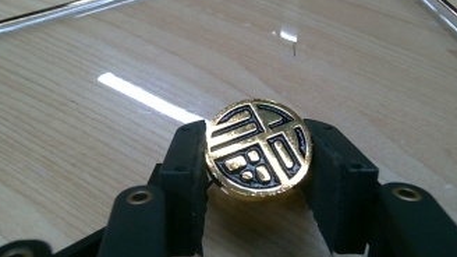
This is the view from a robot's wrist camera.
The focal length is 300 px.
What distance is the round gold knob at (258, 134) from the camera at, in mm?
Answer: It's roughly 89 millimetres from the lens.
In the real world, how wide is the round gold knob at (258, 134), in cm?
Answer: Roughly 2.9 centimetres.
